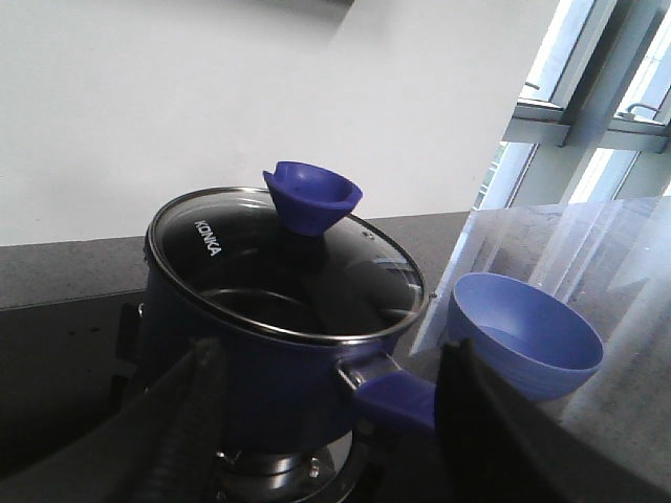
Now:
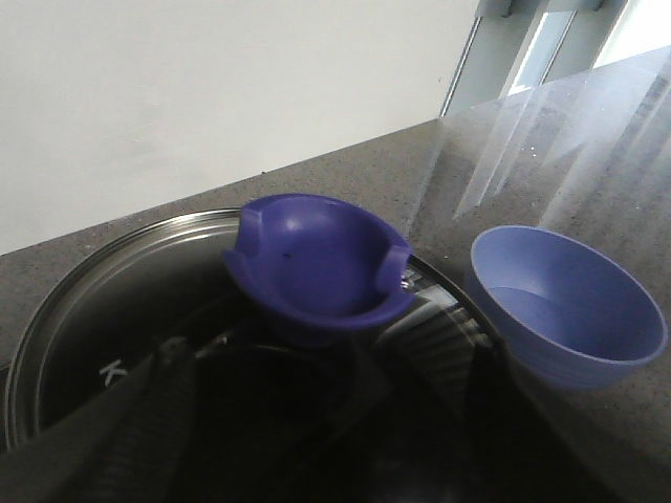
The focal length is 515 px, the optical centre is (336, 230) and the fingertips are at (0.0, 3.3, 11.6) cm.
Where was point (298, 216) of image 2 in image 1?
[306, 173]
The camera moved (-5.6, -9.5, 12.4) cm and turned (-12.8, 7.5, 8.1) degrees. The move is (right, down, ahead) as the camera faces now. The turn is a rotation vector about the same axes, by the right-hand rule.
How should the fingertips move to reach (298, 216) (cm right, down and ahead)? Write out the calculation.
In image 1: (306, 173)
Lens distortion: small
With the camera's turn undone = (306, 173) rotated by (12.8, -7.5, -8.1) degrees = (217, 60)
Shift in y = 60 - 216 = -156 px
Pixels from centre = 60 - 230 = -170 px
Depth = (focal length * move down - pixels from centre * move ahead) / shift = (515 * (-9.5) - (-170) * 12.4) / (-156) = (-4892.5 - (-2108)) / (-156) = -2784.5 / (-156) = 17.8 cm
Right of the camera = (x - centre x) * depth / focal length = (298 - 336) * 17.8 / 515 = -1.3 cm
Down from the camera = (y - centre y) * depth / focal length = (216 - 230) * 17.8 / 515 = -0.5 cm
From the fingertips = (right, down, depth) - fingertips = (-1.3, -0.5, 17.8) - (0.0, 3.3, 11.6) = (-1.3, -3.8, 6.2) cm
Between the fingers? no
